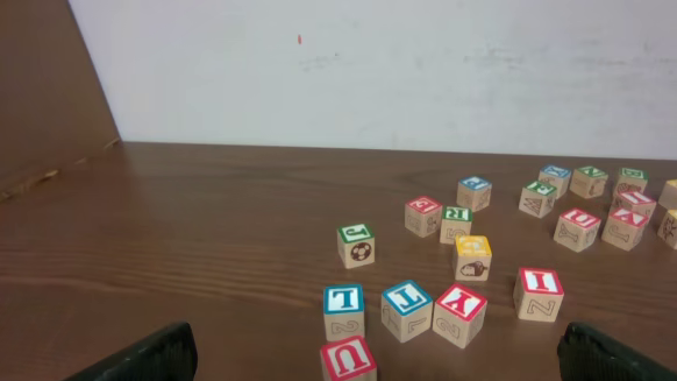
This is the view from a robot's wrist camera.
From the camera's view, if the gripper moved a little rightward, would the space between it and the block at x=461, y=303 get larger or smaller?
Smaller

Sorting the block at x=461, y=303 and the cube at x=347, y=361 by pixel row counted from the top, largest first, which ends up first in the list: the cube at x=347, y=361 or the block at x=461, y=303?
The cube

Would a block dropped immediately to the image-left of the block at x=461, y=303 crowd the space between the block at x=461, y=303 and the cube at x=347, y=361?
Yes

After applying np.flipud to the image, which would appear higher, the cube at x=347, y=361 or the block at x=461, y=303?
The cube

